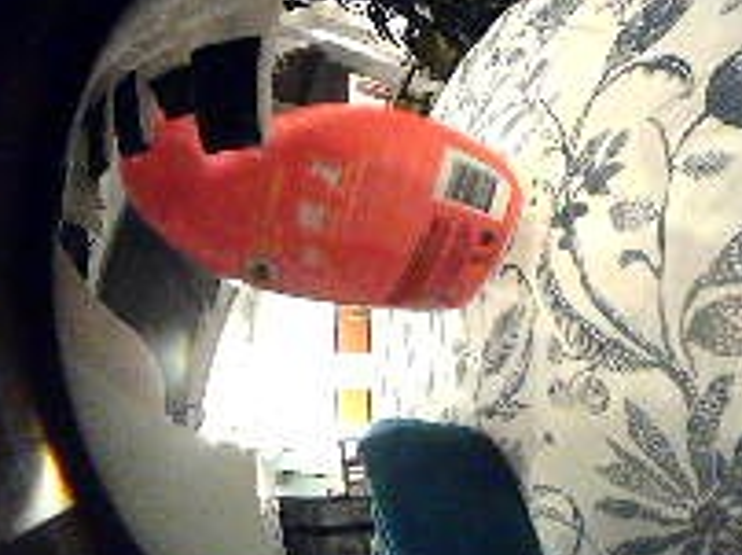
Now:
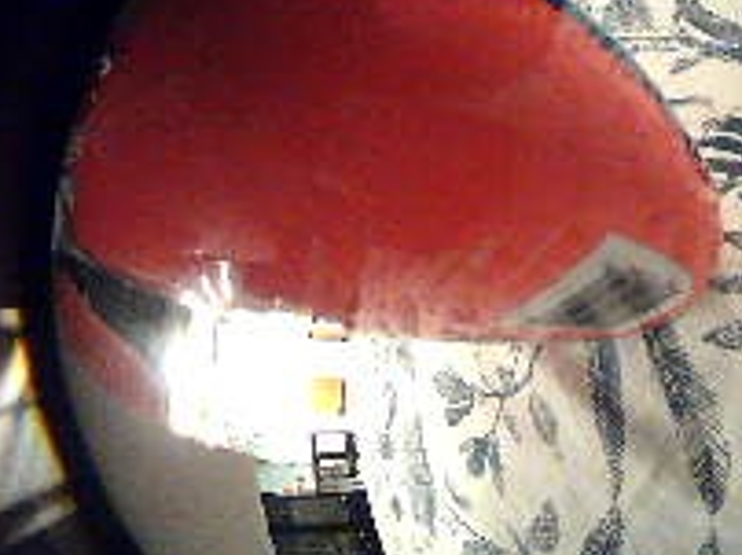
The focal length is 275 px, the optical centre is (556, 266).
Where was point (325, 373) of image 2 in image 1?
[353, 384]
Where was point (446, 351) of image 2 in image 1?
[404, 315]
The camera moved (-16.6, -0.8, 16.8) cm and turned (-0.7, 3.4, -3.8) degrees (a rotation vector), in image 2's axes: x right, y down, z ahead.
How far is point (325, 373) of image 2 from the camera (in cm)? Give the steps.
In image 1: (353, 384)
Lens distortion: too large to triangulate
Depth by eye ≈ 314.5 cm
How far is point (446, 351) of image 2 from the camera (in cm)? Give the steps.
In image 1: (404, 315)
Lens distortion: too large to triangulate
Depth by eye ≈ 17.8 cm
